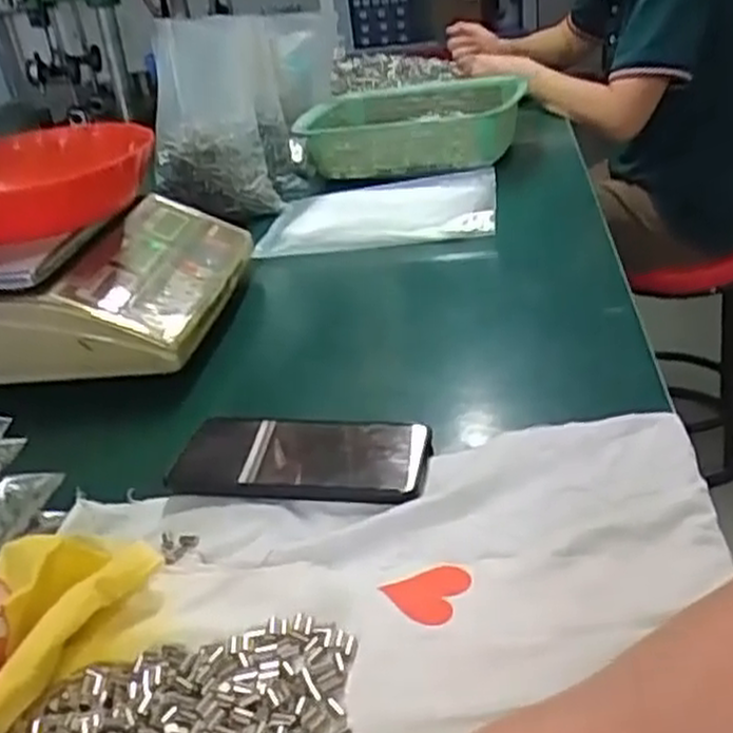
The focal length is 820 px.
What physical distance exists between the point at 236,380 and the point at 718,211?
41.93 inches

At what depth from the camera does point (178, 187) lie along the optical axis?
998 mm

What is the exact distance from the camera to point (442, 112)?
1143 mm

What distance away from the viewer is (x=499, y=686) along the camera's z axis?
0.37 m

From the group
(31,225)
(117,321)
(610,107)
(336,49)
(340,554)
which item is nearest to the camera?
(340,554)

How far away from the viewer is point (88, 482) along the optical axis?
2.262 feet

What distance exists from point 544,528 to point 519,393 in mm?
192

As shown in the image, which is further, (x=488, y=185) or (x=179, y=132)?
(x=179, y=132)

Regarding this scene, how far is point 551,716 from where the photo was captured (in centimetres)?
26.6

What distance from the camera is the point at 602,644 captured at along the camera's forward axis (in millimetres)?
379

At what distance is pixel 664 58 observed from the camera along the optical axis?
43.95 inches

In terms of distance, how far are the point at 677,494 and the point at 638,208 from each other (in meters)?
0.99

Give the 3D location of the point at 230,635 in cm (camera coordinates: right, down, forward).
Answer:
(-7.0, 13.8, 42.0)

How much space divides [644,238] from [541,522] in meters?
1.08

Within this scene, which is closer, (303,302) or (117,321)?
(117,321)

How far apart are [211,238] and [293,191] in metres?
0.30

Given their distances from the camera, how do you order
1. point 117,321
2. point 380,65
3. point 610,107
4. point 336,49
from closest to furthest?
1. point 117,321
2. point 610,107
3. point 380,65
4. point 336,49

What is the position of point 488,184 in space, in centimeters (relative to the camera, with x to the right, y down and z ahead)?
(13.9, -20.6, 93.8)

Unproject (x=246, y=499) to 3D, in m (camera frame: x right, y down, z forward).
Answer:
(-0.075, 0.083, 0.515)

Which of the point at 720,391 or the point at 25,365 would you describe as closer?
the point at 25,365

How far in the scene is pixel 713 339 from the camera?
5.990ft

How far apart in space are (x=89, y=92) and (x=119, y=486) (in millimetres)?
1141

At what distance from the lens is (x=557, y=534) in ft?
1.46
